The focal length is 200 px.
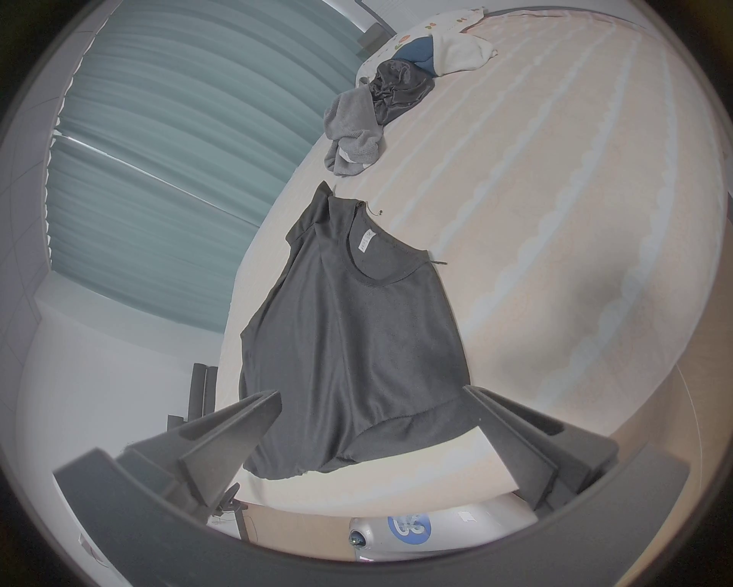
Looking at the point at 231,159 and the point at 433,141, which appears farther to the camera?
the point at 231,159

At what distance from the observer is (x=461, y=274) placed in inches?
6.33

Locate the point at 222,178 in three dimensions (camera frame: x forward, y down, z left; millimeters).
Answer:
(1131, -854, 1062)

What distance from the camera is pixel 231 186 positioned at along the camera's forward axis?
3.937 ft

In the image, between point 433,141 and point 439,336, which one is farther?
point 433,141

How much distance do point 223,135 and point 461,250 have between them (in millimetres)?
1676

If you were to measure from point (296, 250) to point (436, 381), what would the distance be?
37.6 centimetres

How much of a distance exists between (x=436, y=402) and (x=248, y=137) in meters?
1.698

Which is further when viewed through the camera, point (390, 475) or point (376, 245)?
point (376, 245)

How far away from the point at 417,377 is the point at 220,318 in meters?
2.611

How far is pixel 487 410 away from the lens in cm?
6.5

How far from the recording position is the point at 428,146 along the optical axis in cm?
24.1

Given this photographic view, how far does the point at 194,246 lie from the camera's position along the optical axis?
4.516 feet

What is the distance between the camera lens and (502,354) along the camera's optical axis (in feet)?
0.386

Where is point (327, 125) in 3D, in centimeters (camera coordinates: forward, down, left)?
(35.8, -38.1, 8.7)

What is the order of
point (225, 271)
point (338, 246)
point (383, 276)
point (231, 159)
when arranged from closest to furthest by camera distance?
point (383, 276) → point (338, 246) → point (231, 159) → point (225, 271)

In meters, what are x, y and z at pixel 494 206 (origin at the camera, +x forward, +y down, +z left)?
(0.152, -0.080, -0.118)

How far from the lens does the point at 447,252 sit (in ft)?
0.579

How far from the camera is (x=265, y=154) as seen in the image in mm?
1145

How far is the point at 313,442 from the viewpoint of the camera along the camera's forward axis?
0.199m

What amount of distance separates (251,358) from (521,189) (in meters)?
0.610

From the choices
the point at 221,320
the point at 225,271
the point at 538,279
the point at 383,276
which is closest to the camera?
the point at 538,279

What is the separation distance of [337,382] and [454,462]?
145 millimetres
